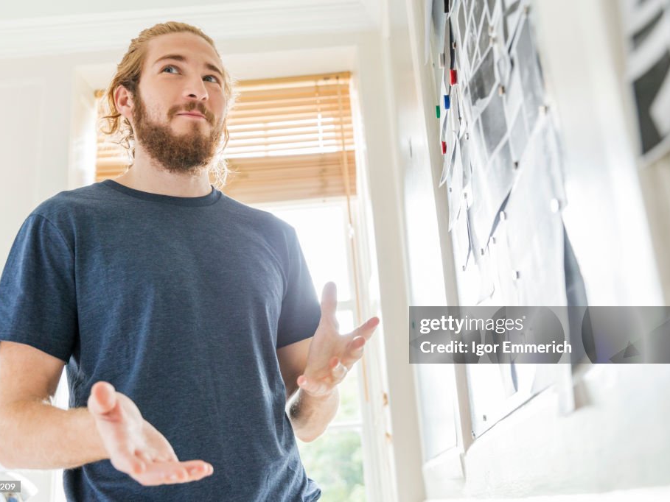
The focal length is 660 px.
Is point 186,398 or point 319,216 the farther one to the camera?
point 319,216

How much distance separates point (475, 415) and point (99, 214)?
28.2 inches

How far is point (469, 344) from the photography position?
101 cm

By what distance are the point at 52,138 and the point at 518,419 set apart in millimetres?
2059

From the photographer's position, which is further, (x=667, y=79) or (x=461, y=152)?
(x=461, y=152)

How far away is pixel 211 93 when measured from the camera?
1.38 meters

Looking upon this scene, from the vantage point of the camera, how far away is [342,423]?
7.73 ft

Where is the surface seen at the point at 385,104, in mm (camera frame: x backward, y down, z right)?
(-2312, -512, 178)

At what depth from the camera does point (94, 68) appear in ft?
7.85

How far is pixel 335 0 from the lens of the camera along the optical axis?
235cm

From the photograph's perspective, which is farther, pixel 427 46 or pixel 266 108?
pixel 266 108

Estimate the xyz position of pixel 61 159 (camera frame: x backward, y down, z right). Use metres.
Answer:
(-2.29, -0.32, -0.95)

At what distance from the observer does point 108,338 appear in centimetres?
104

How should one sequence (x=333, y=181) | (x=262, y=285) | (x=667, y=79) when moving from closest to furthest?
(x=667, y=79), (x=262, y=285), (x=333, y=181)

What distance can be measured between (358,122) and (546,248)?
189cm

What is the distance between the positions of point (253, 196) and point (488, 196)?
1.69 metres

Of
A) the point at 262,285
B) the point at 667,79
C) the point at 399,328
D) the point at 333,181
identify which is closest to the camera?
the point at 667,79

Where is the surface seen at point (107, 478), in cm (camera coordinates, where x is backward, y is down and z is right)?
(-99, 34, -34)

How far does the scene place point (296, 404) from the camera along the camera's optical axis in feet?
4.13

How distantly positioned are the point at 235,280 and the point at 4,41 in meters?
1.78

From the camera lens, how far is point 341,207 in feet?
8.36

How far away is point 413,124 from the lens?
166cm

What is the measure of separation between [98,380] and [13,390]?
119mm
